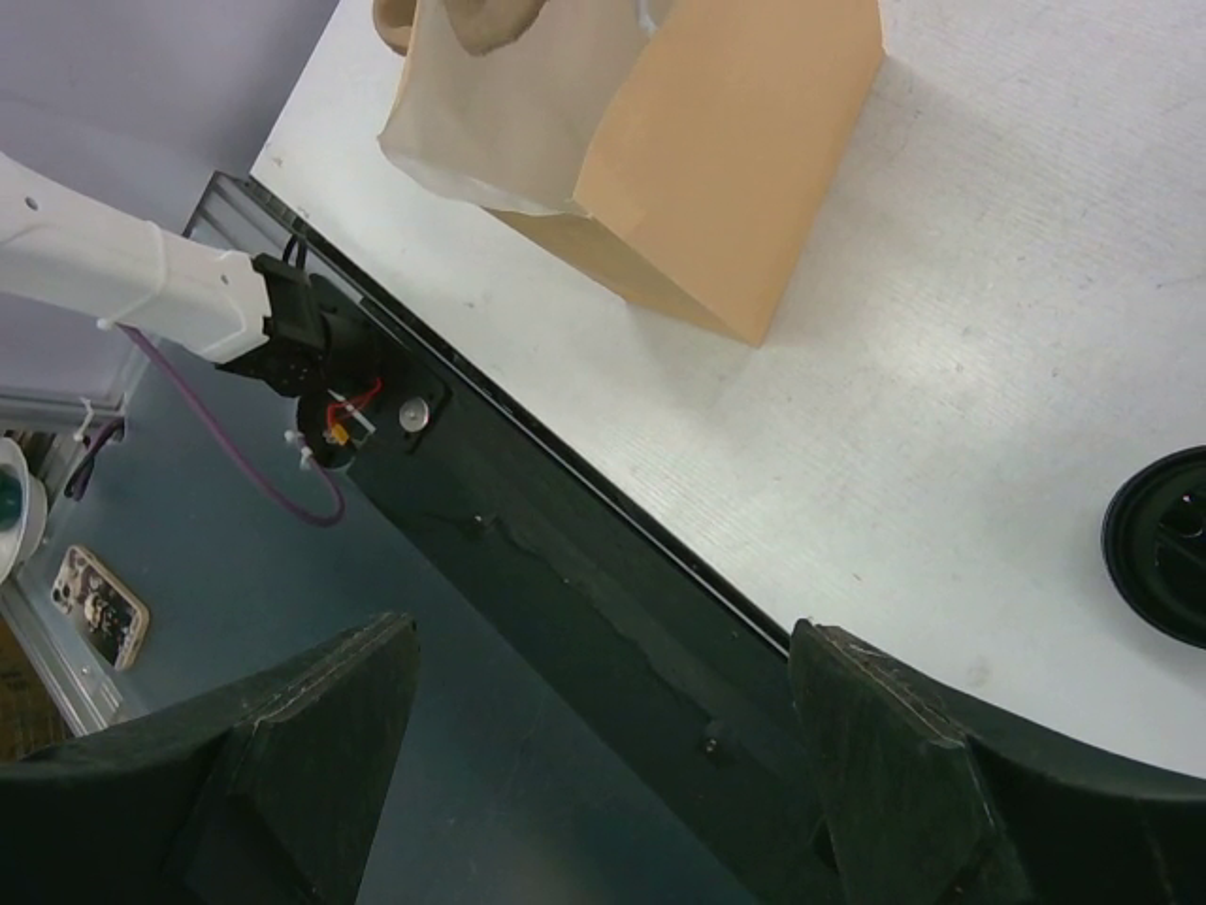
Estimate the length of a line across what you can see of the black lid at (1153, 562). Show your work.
Physical size ≈ 7.1 cm
Edge pixels: (1153, 464), (1153, 625)
Apparent size = 625 − 464 = 161 px
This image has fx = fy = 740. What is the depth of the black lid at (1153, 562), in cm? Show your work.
Depth = focal length × physical size / apparent size = 740 × 7.1 / 161 = 32.6 cm
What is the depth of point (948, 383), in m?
0.451
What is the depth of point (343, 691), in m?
0.103
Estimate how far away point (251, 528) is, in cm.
70.0
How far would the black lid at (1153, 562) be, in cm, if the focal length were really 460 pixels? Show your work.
Depth = focal length × physical size / apparent size = 460 × 7.1 / 161 = 20.3 cm
